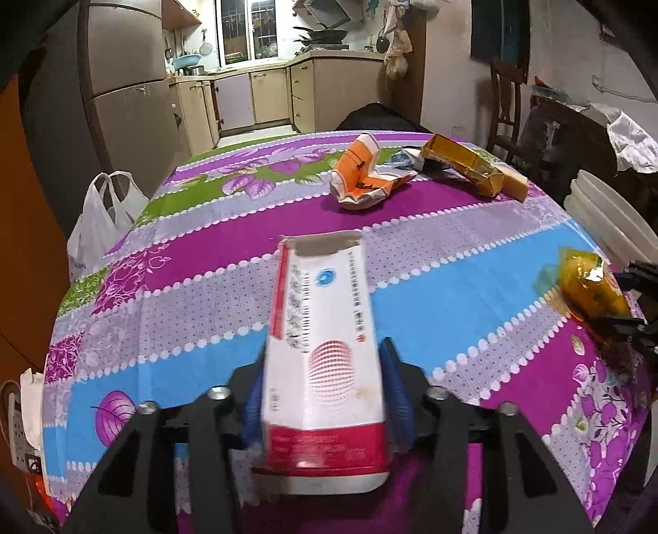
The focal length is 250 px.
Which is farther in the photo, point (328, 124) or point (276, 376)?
point (328, 124)

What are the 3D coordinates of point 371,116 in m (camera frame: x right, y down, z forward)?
(0.246, -0.904, 1.181)

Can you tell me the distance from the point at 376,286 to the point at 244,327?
0.271 feet

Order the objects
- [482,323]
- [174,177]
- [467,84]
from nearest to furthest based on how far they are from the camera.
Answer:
[482,323], [174,177], [467,84]

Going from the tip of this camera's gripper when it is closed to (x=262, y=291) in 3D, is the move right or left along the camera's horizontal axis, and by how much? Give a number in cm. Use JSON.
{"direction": "left", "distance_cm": 4.1}

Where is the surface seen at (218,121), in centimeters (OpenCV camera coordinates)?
(-127.0, -182.6, 230.1)

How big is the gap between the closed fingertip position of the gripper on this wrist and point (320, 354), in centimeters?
1.7

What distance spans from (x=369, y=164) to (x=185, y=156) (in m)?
1.591

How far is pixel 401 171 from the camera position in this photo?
0.895 ft

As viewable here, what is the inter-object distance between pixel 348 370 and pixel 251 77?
10.292 feet

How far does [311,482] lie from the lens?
7.2cm

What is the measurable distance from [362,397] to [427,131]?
1.519m

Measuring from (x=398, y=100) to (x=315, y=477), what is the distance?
1737mm

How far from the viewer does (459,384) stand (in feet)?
0.355

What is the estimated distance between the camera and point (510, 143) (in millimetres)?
1026

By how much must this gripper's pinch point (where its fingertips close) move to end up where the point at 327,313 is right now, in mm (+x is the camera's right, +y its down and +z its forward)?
(0, -17, -4)

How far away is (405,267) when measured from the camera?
16.6 centimetres

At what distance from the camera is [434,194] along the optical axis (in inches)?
9.30

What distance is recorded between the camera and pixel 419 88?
1064mm

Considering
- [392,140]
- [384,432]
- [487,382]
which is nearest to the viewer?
[384,432]

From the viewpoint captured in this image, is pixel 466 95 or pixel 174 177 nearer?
pixel 174 177

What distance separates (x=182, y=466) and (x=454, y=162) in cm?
34.0

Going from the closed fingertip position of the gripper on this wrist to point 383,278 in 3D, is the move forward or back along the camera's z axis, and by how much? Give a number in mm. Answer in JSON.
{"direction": "forward", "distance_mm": 29}

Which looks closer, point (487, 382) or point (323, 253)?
point (487, 382)

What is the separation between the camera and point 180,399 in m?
0.105

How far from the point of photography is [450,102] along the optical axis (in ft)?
3.748

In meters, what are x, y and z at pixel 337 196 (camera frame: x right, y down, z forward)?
(0.008, -0.069, 0.203)
